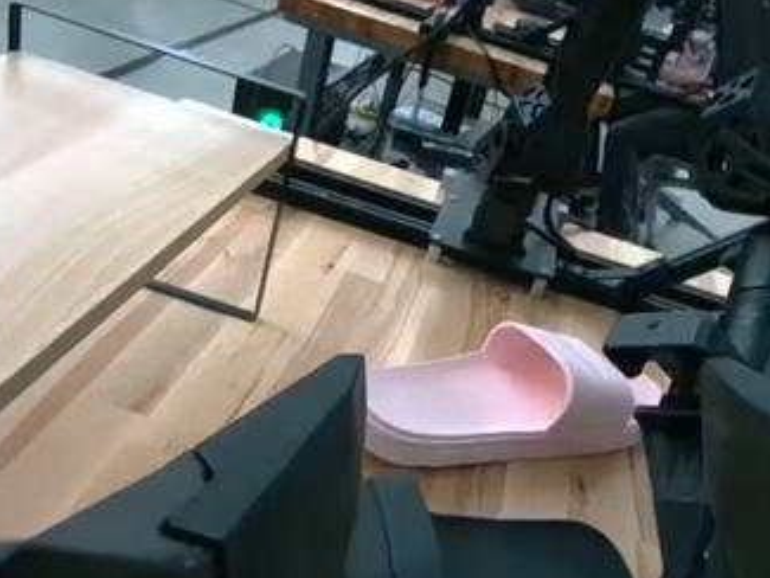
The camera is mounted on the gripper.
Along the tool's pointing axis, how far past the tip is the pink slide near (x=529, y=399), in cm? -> 38.2 centimetres
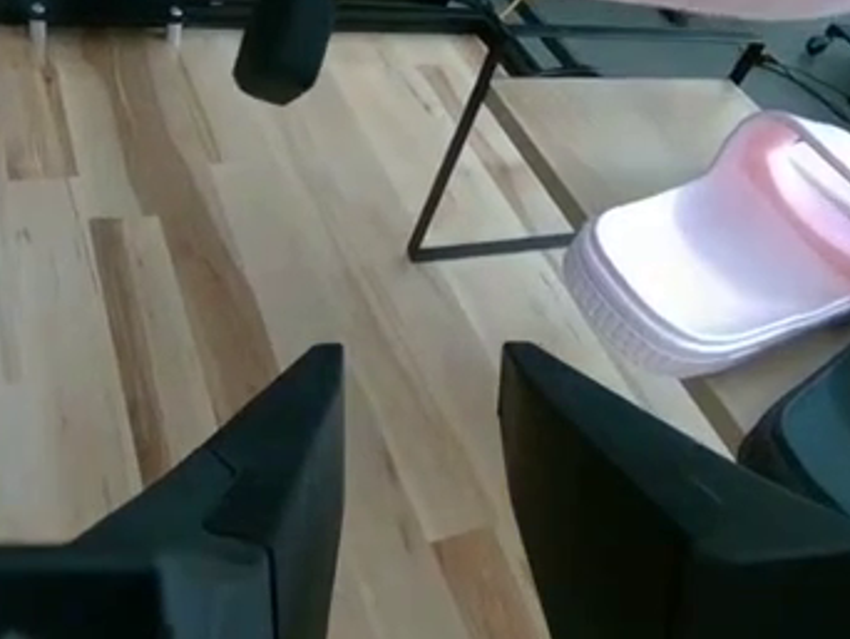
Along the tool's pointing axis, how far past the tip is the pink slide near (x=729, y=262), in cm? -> 22.5 centimetres
